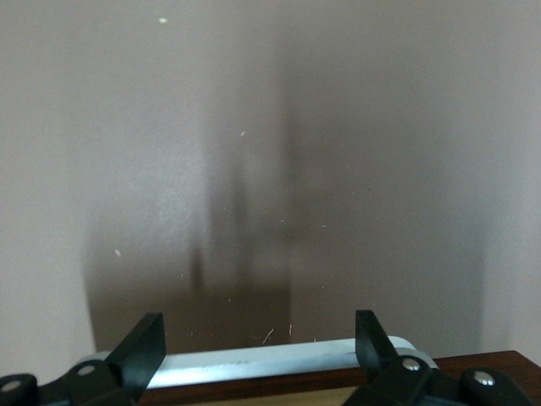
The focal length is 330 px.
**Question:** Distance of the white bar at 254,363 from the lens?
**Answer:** 15.2 centimetres.

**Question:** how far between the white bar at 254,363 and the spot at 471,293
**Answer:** 25.0 centimetres.

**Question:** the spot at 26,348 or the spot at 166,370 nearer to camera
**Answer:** The spot at 166,370.

